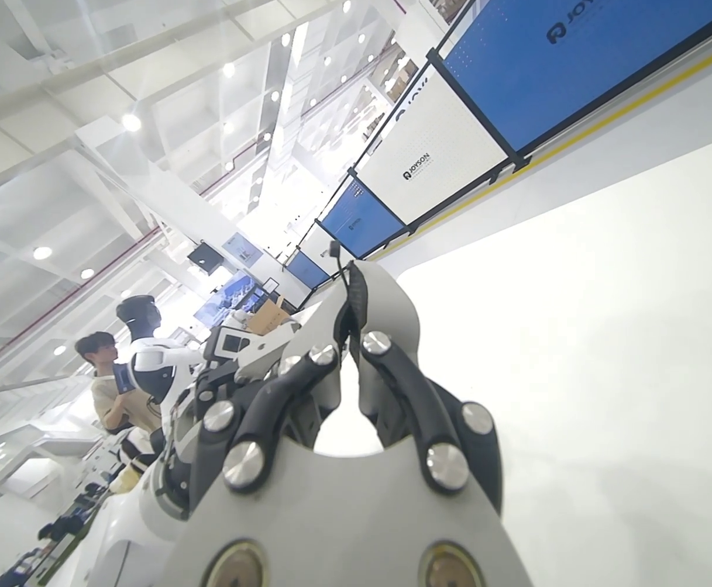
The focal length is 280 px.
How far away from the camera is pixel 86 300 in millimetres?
6402

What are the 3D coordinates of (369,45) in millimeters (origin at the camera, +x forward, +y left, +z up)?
(7556, -433, 7369)

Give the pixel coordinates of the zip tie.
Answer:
[338,260]

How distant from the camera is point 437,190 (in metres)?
2.699

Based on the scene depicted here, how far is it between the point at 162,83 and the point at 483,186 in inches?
246.03

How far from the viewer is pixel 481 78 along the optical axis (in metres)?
1.856

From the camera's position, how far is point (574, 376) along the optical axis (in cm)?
23.1

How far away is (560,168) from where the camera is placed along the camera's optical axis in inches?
65.61

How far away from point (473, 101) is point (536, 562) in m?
2.576

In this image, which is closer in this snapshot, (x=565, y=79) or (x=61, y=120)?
(x=565, y=79)

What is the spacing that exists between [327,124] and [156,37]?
4007 millimetres

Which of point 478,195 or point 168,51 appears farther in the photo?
point 168,51

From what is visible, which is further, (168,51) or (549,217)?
(168,51)

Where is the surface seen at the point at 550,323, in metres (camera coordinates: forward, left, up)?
(0.282, -0.208, -0.031)

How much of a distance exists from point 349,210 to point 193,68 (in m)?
4.922

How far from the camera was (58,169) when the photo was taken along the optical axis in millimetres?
4863

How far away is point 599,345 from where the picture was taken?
0.231 m

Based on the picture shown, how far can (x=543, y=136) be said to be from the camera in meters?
1.960
